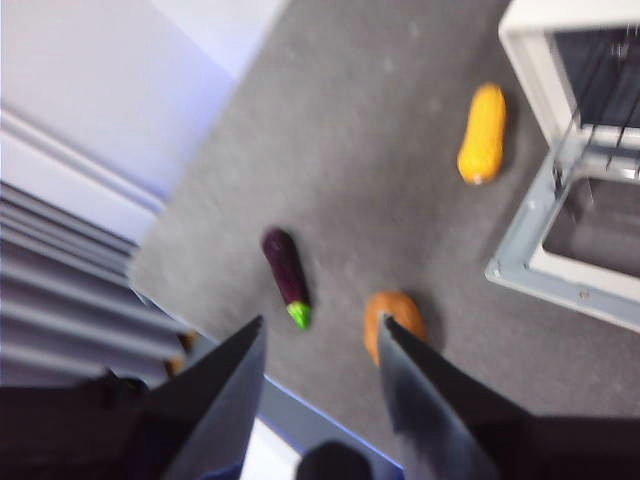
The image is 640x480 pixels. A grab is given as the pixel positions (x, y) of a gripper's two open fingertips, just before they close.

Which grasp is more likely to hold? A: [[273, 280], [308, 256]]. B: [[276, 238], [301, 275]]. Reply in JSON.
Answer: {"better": "A", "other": "finger_hits_object"}

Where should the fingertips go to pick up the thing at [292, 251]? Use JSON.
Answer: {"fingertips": [[271, 287], [314, 258]]}

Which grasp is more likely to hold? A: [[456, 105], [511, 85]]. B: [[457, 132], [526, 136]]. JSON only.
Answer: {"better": "B", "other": "slips"}

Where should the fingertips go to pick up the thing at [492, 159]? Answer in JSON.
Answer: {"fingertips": [[462, 143], [516, 134]]}

